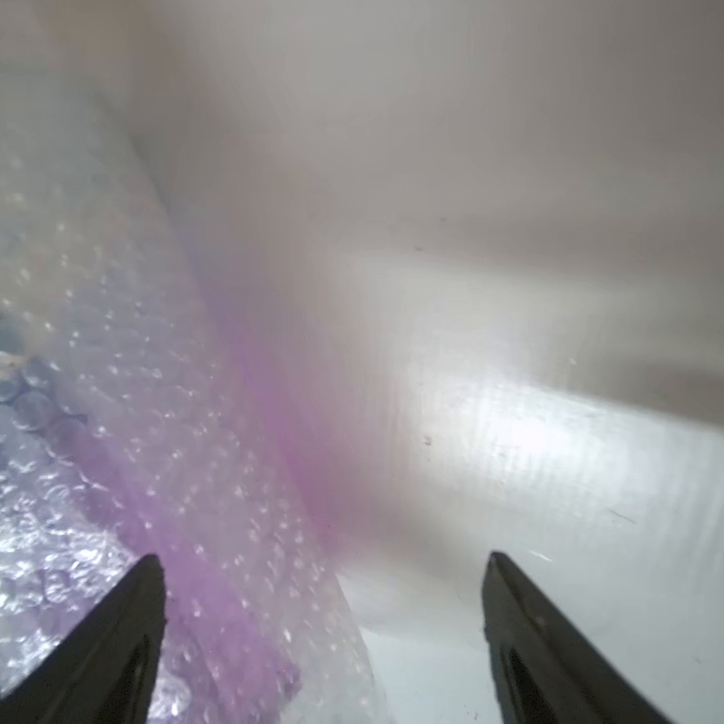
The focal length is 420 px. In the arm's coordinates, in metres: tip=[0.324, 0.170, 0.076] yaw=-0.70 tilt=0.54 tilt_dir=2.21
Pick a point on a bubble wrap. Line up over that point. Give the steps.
Bubble wrap: pixel (37, 477)
Where the gripper would land: (407, 441)
Offset right in the picture: about -0.097 m
Offset up in the picture: about -0.004 m
Picture right, in the arm's axes = (cos(yaw), sin(yaw)) = (cos(-0.70), sin(-0.70)) = (0.765, -0.644)
Picture up, in the arm's axes = (-sin(yaw), cos(yaw)) = (0.644, 0.765)
Move = offset right * picture right + offset up * picture up = -0.097 * (0.765, -0.644) + (-0.004) * (0.644, 0.765) = (-0.077, 0.059) m
Target = tip + move = (0.324, 0.170) + (-0.077, 0.059) = (0.247, 0.229) m
Length of the move = sqrt((-0.077)^2 + 0.059^2) = 0.097 m
Lined up already (within 0.02 m)? 0.097 >= 0.02, so no
